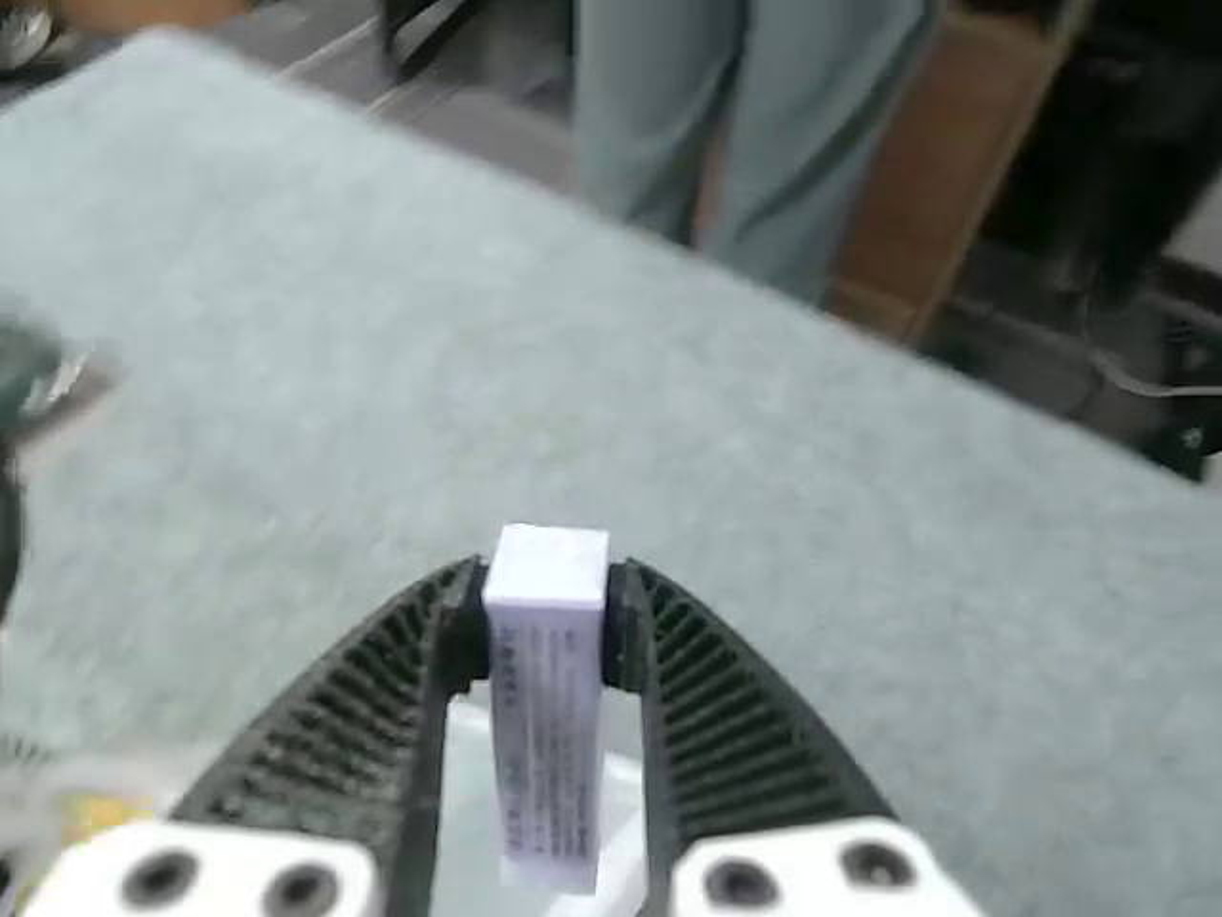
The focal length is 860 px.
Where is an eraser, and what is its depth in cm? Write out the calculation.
Position in the image: (545, 767)
Endpoints: (491, 707), (600, 711)
Size in the image = sqrt((600 - 491)**2 + (711 - 707)**2) = 109 px
True size ~ 1.7 cm
Distance = focal length * true size / size in the image = 860 * 1.7 / 109 = 13.4 cm
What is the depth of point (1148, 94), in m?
1.15
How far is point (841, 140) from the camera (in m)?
0.78
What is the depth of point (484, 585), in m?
0.13
